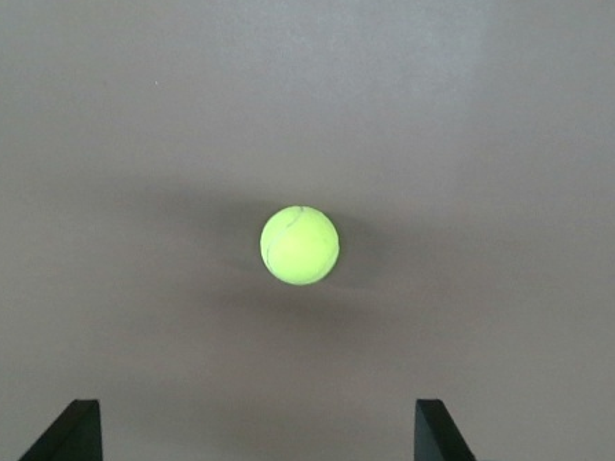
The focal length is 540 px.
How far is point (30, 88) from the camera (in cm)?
46.7
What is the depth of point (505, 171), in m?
0.456
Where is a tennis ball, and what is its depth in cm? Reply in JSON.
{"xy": [299, 238], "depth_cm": 42.9}
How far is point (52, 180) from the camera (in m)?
0.481
